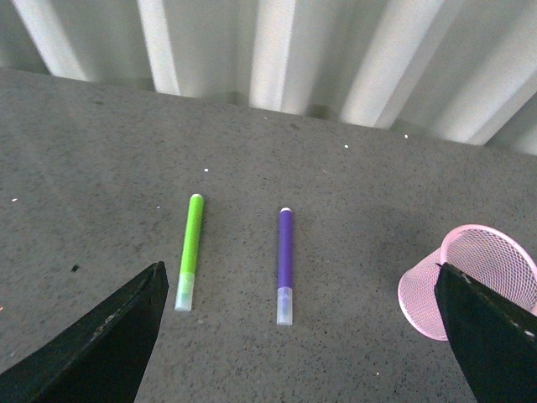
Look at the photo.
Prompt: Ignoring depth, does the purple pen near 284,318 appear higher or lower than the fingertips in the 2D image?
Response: lower

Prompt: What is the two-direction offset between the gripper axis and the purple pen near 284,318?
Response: 0.7 centimetres to the right / 18.8 centimetres down

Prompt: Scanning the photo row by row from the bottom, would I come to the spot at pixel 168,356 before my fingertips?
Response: yes

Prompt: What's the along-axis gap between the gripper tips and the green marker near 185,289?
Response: 16.8 centimetres

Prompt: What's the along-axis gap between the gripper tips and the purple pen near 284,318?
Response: 15.1 centimetres

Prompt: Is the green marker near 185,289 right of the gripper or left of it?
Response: left

